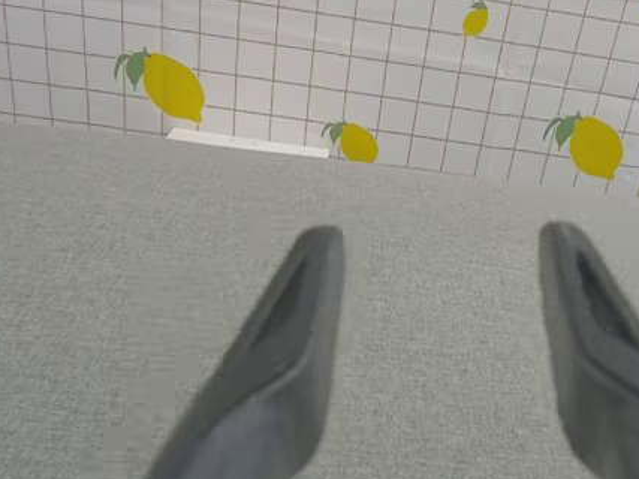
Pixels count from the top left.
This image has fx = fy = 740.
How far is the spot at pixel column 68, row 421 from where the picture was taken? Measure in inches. 11.1 inches or so.
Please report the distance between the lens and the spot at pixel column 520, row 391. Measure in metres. It's about 0.305 metres away.
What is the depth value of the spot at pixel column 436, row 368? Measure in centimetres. About 31.3 centimetres.
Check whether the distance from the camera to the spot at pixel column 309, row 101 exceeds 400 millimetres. yep
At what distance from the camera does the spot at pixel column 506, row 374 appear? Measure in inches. The depth is 12.3 inches.
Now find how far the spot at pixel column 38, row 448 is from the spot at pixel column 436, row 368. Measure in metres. That's roughly 0.154 metres.
